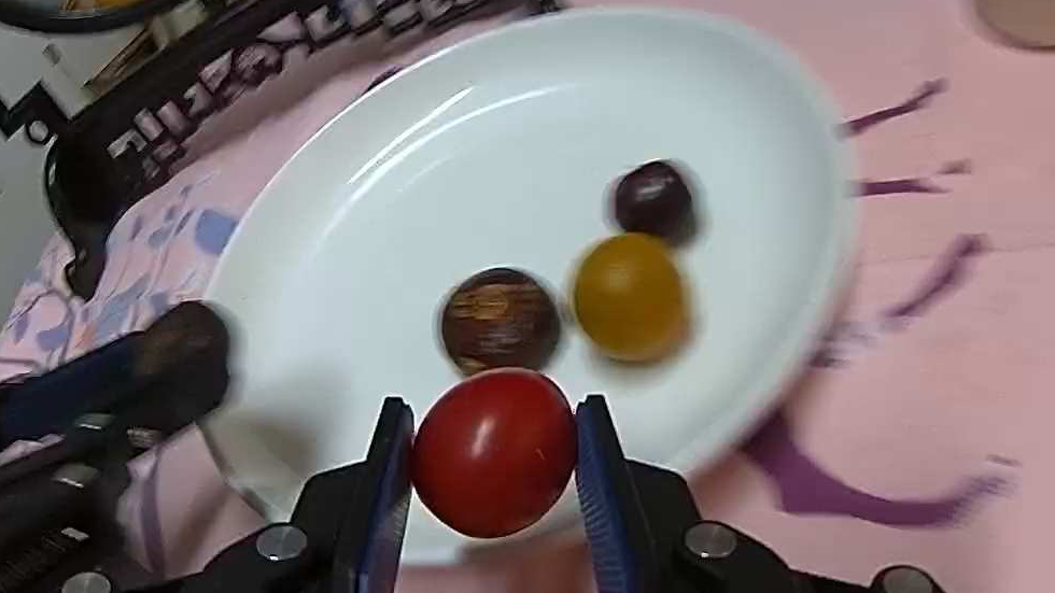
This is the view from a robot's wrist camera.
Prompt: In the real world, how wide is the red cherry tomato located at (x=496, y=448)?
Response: It's about 3.2 centimeters across.

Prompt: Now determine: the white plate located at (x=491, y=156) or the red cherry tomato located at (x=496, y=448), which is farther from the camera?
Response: It's the white plate.

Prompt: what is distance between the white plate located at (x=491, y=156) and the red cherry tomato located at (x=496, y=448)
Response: Looks like 20.9 centimeters.

